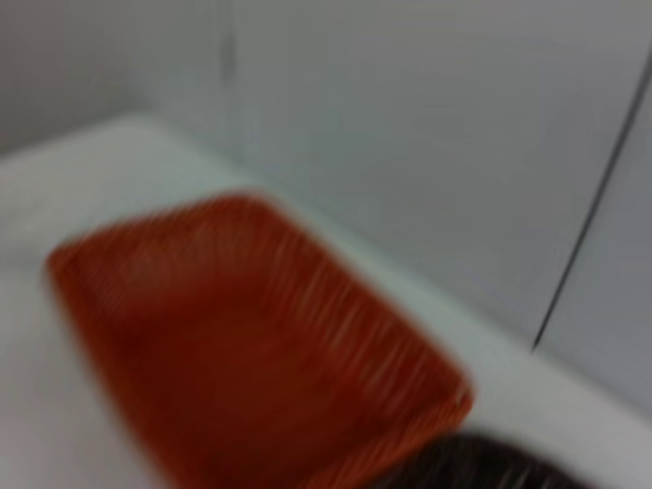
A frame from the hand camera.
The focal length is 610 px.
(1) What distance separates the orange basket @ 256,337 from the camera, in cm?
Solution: roughly 54.5 cm
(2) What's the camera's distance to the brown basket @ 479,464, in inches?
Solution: roughly 16.9 in
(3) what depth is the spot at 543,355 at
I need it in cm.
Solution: roughly 56.0 cm
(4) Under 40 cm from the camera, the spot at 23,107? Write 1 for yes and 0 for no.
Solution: 0
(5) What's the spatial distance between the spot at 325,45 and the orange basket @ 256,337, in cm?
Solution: roughly 27.9 cm
